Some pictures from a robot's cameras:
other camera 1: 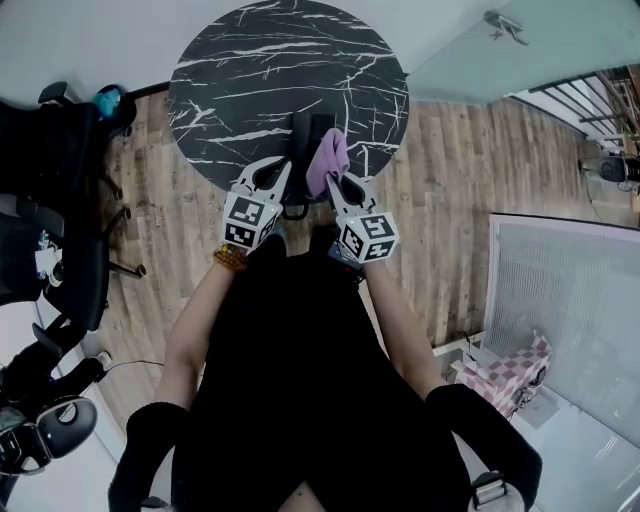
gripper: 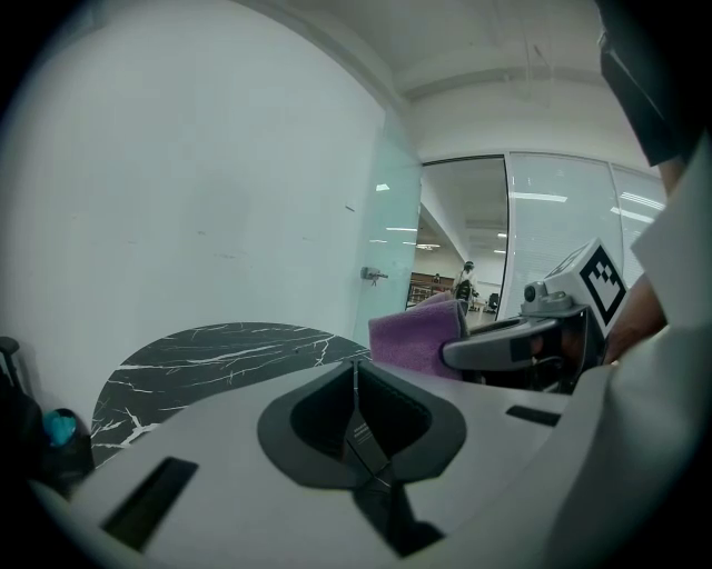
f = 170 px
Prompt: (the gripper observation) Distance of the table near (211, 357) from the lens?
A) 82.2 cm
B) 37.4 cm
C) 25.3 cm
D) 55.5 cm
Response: B)

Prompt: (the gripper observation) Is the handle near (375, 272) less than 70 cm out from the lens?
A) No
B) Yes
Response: A)

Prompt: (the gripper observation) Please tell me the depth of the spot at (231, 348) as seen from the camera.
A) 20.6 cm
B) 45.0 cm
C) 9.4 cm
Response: B)

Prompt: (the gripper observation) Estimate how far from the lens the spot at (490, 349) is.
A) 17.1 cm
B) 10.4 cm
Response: B)

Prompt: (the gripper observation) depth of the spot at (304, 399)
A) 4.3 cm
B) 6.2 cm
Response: B)

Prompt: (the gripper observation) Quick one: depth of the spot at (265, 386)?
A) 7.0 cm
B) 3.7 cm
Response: A)

